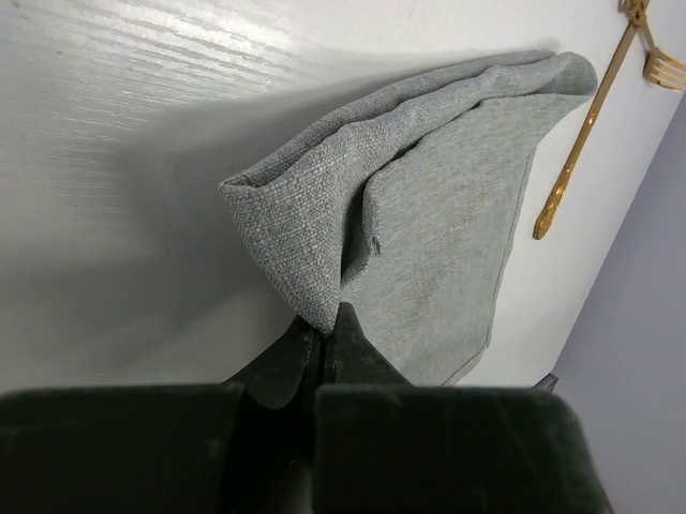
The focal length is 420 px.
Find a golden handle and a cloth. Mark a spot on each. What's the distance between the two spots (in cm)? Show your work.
Golden handle: pixel (543, 222), depth ~ 35.2 cm
Cloth: pixel (384, 211), depth ~ 17.4 cm
Offset in the image plane ~ 15.2 cm
Depth offset = 35.2 - 17.4 = 17.8 cm
Straight-line distance = sqrt(offset in the image plane**2 + depth offset**2) = sqrt(15.2**2 + 17.8**2) = 23.4 cm
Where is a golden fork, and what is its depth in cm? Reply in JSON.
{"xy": [662, 70], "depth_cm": 41.0}
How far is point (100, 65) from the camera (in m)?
0.095
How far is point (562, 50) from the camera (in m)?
0.253
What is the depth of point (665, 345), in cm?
63.0
